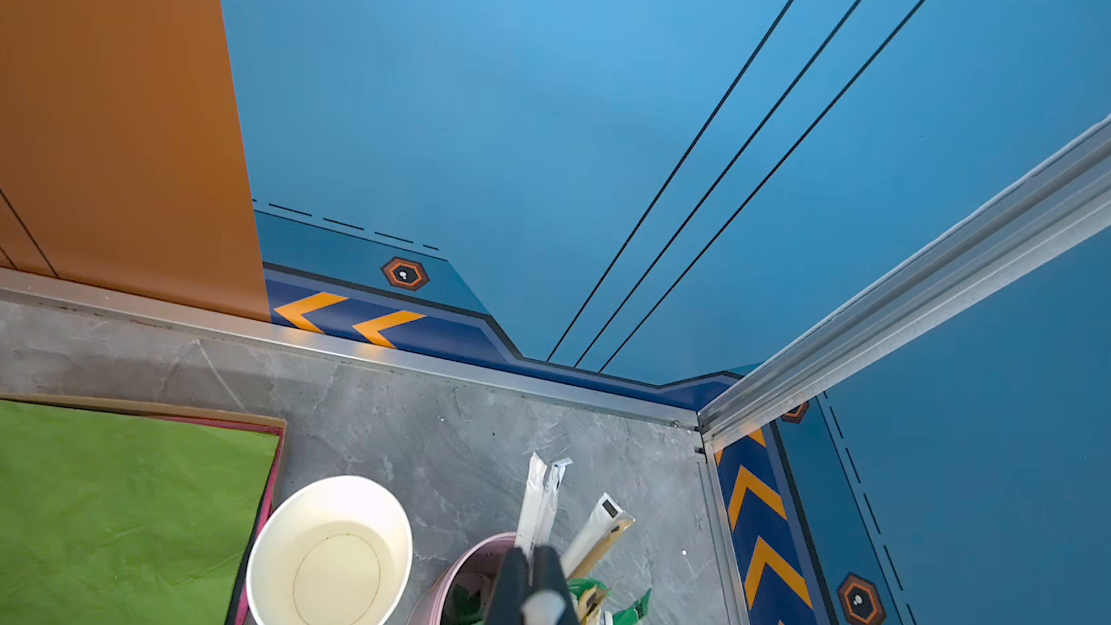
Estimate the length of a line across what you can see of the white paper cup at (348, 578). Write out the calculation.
True size ~ 8.9 cm
Opposite edges: (267, 523), (393, 609)
Size in pixels = sqrt((393 - 267)**2 + (609 - 523)**2) = 153 px
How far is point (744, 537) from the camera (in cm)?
58.7
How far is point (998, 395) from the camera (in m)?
0.374
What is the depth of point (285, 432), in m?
0.394
